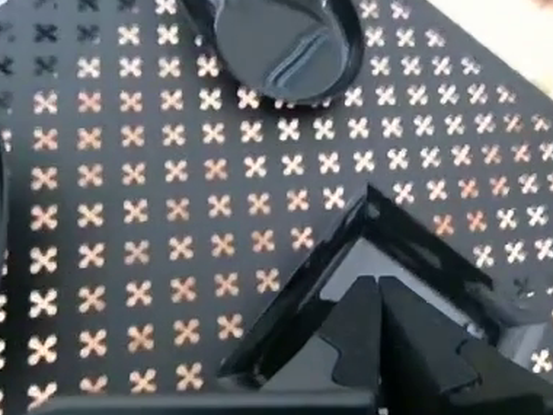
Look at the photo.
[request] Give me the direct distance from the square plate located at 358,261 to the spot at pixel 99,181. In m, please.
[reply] 0.074 m
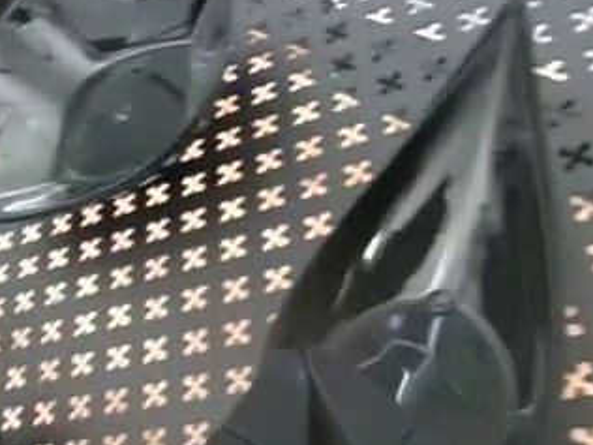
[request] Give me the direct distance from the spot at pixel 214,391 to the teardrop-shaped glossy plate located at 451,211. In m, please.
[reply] 0.067 m
